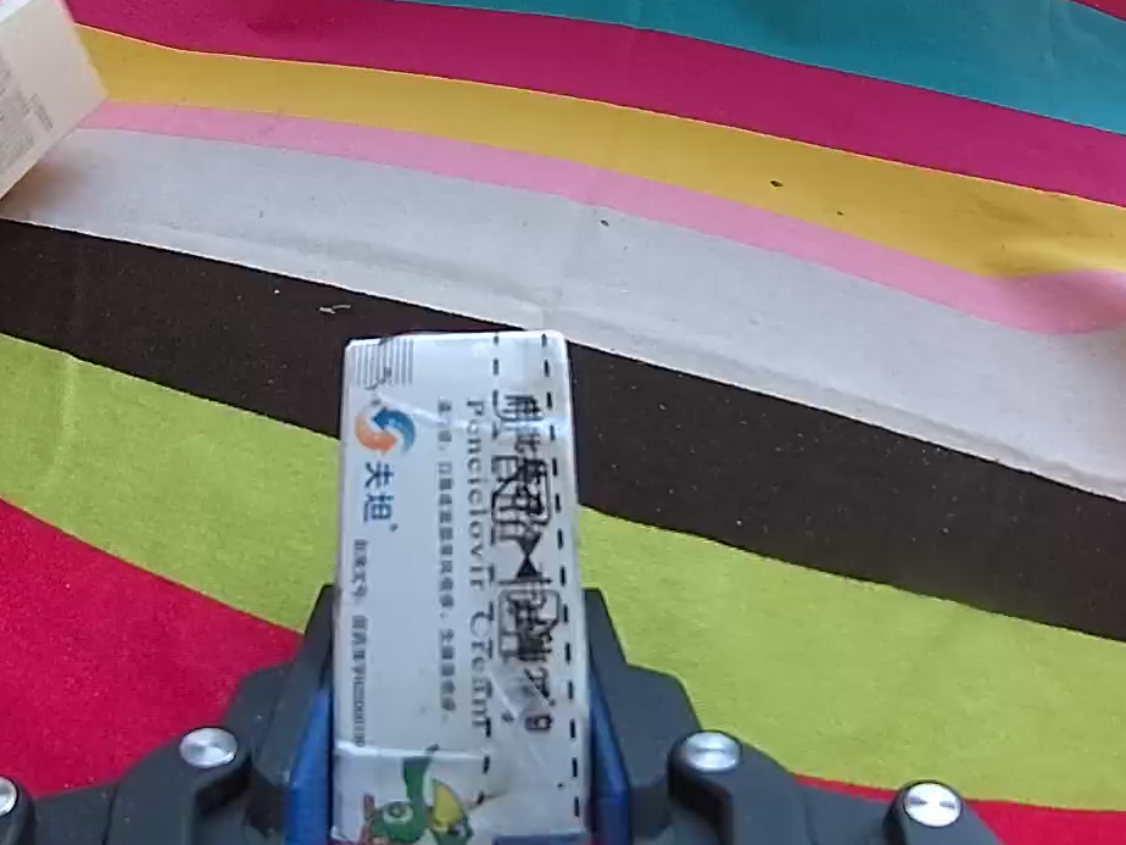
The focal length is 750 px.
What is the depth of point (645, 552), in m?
0.149
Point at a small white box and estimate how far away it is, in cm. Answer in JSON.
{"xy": [462, 648], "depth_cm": 9.6}
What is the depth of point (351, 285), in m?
0.200
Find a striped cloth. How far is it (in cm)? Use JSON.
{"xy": [984, 279], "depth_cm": 19.8}
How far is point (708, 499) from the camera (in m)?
0.158
